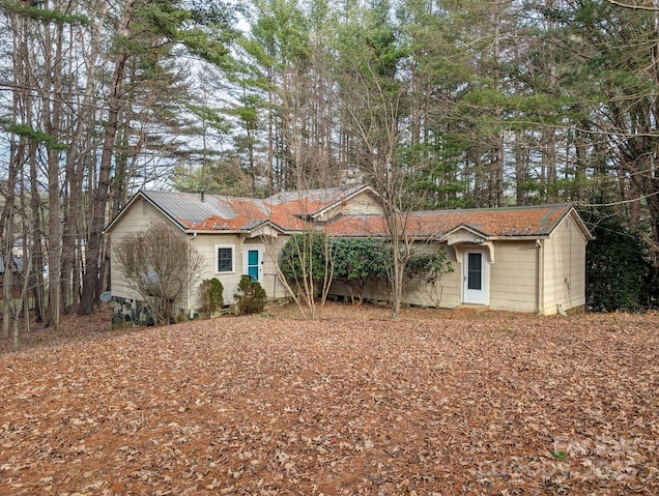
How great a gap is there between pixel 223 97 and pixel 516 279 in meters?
17.4

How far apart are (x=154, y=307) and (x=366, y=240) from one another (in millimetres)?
7092

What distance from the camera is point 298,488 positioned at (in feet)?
10.9

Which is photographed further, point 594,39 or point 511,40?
point 511,40

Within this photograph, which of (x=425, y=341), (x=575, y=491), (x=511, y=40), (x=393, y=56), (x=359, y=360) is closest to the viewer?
(x=575, y=491)

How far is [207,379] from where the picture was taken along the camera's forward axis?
19.3 feet

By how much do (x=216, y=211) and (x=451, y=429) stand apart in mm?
11727

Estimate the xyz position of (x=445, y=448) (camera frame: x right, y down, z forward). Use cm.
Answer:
(106, 185, 374)

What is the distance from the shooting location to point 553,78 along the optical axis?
517 inches

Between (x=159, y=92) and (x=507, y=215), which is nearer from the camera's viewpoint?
(x=507, y=215)

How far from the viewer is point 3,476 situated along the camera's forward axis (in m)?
3.71

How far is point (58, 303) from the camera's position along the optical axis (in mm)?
15348

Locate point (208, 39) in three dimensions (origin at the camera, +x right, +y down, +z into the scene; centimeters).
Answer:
(-371, -641, 1250)

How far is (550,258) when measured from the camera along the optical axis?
38.6 feet

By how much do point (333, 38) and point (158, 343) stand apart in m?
17.2

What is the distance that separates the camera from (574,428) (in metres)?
3.95

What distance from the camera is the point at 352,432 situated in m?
4.17

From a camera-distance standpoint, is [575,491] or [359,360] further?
[359,360]

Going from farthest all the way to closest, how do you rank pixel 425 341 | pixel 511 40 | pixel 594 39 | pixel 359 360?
pixel 511 40 > pixel 594 39 > pixel 425 341 > pixel 359 360

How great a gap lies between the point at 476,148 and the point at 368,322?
38.1ft

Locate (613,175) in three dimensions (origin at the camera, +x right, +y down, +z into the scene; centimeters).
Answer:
(972, -248, 1389)

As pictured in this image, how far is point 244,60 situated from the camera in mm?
21941

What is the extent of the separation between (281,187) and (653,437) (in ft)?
48.8
